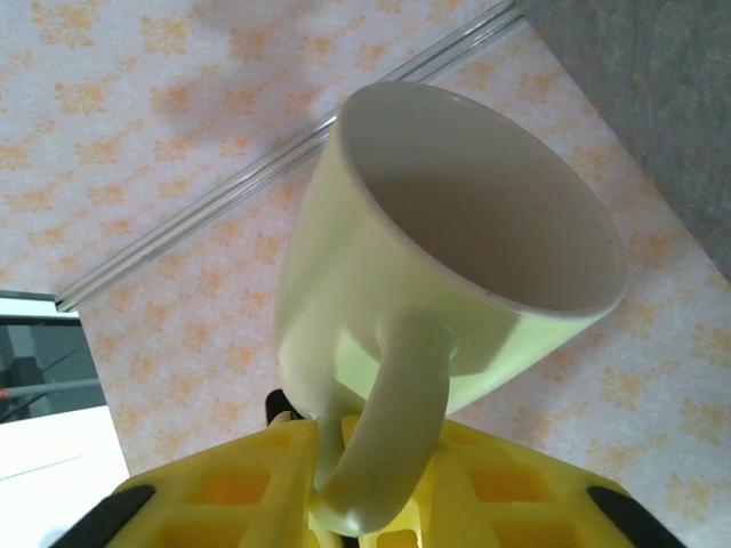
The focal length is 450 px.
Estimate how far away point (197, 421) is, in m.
0.742
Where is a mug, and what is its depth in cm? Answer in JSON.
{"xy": [452, 251], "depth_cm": 14.0}
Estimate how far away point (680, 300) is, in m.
0.576
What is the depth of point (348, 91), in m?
0.703
